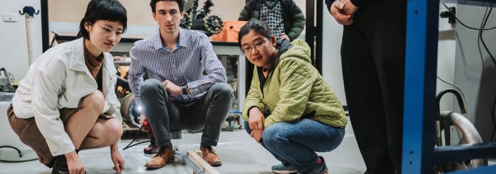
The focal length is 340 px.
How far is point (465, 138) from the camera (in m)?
1.24
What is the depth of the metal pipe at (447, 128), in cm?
145.4
